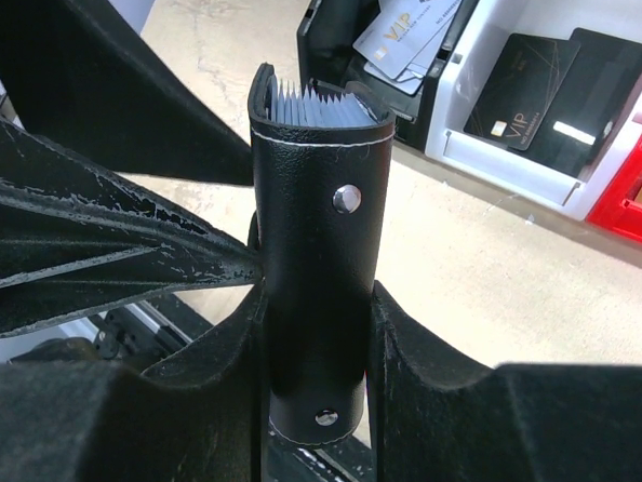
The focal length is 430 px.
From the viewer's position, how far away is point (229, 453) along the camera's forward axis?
0.246 ft

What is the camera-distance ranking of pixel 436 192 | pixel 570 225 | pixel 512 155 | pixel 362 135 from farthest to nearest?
pixel 436 192 > pixel 570 225 > pixel 512 155 > pixel 362 135

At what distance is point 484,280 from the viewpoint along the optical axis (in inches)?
13.15

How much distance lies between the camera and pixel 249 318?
0.108m

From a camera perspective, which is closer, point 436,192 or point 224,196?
point 436,192

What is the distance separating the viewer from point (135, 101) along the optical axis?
123 millimetres

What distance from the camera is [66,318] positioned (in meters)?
0.118

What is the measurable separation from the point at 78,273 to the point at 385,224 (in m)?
0.282

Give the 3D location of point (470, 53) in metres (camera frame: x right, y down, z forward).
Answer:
(0.099, -0.124, 0.278)

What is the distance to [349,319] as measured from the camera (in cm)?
11.1

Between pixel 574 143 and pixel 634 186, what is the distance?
0.200 feet

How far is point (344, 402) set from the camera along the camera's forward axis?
0.125 metres

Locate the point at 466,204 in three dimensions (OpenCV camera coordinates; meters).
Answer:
(0.118, -0.029, 0.344)

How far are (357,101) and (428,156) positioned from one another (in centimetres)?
22.5

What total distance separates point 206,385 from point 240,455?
3.0 cm

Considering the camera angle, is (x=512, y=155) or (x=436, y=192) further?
(x=436, y=192)

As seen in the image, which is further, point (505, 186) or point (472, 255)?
point (472, 255)

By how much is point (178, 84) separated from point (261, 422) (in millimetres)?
99

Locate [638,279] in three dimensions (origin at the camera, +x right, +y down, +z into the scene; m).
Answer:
(0.223, 0.027, 0.293)

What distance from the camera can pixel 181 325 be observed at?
460 millimetres

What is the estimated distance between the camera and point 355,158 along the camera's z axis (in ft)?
0.290

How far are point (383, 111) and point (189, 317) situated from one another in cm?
40.3

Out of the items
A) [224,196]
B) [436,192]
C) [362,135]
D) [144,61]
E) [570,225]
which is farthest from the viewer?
[224,196]
